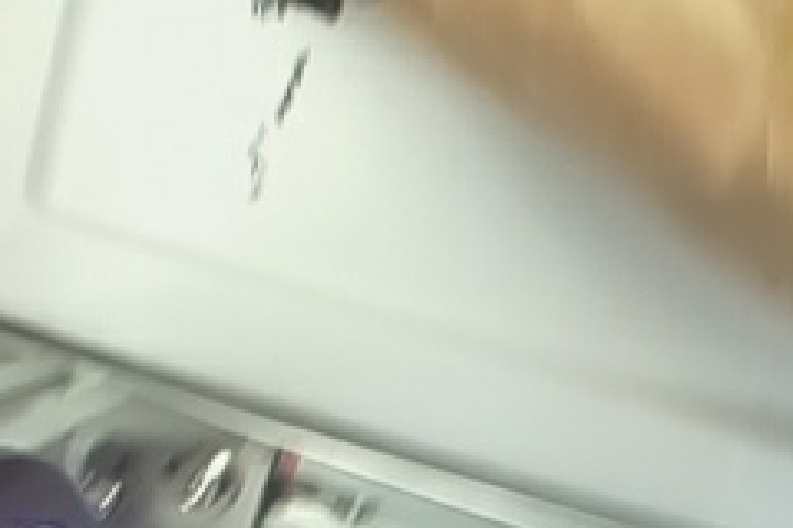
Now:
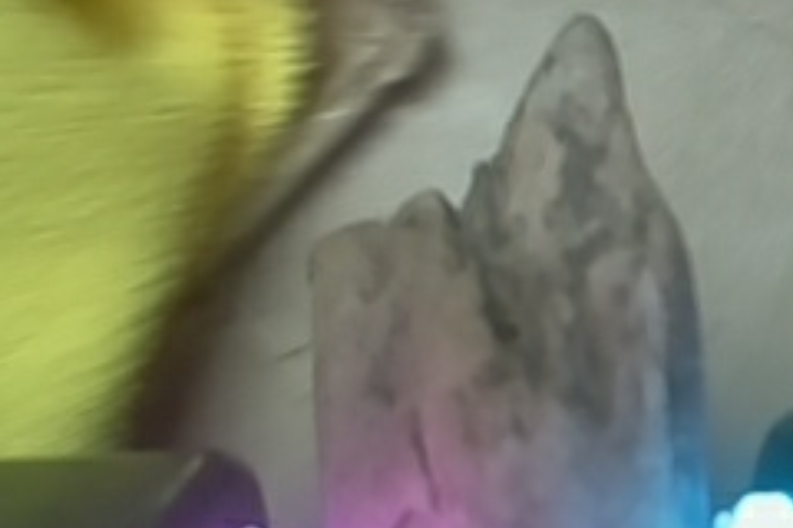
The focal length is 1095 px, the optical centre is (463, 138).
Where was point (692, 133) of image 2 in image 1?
out of view
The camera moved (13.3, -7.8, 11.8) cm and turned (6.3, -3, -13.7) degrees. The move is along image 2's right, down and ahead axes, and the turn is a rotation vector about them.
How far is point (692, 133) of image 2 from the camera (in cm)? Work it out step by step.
Match in image 1: out of view, so can't triangulate
Depth ≈ 12.5 cm
